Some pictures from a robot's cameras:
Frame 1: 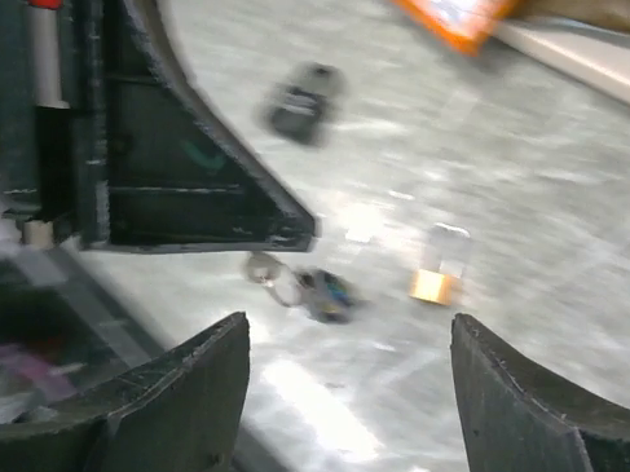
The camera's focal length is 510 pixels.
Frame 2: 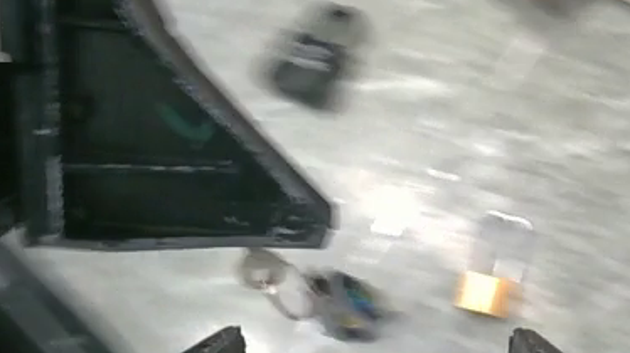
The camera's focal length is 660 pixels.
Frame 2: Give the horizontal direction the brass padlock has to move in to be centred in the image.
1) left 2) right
1)
